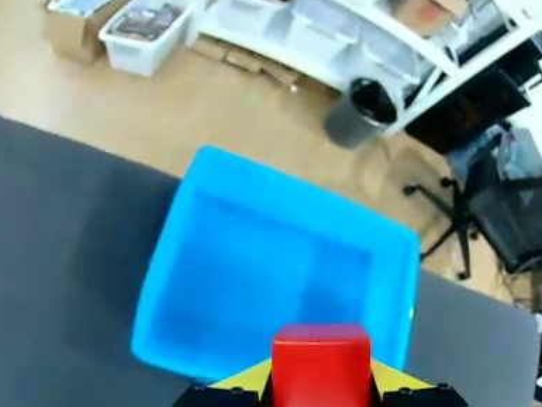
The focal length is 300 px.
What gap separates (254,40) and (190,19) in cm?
32.9

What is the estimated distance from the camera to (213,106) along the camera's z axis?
48.24 inches

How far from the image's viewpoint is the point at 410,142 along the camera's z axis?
1.552 metres

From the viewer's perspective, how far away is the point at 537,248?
851 mm

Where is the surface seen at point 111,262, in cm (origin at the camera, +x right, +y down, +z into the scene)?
(-15.0, 4.8, 24.5)

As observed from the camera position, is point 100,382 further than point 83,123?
No

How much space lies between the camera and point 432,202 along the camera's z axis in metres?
1.362

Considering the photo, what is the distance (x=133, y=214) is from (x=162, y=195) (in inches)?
1.41

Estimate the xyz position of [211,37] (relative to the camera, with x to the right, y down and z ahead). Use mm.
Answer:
(-316, -816, 1279)

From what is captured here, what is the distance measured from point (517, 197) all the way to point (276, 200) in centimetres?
100.5

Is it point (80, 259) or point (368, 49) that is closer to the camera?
point (80, 259)

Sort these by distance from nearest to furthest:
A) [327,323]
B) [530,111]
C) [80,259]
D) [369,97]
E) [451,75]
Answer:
[80,259] < [327,323] < [451,75] < [369,97] < [530,111]

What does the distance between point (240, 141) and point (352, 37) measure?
0.654m

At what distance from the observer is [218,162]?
239mm

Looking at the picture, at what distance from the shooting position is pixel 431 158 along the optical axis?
157.5cm

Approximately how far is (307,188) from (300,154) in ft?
3.424

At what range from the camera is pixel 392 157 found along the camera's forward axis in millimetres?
1456

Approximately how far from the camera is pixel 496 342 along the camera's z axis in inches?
14.14

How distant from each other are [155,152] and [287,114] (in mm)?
606

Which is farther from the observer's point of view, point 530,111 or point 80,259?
point 530,111

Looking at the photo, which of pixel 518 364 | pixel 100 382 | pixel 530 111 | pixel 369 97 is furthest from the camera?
pixel 530 111

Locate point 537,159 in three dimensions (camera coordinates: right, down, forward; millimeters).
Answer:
(1634, -363, 1306)

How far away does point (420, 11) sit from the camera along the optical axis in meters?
0.837
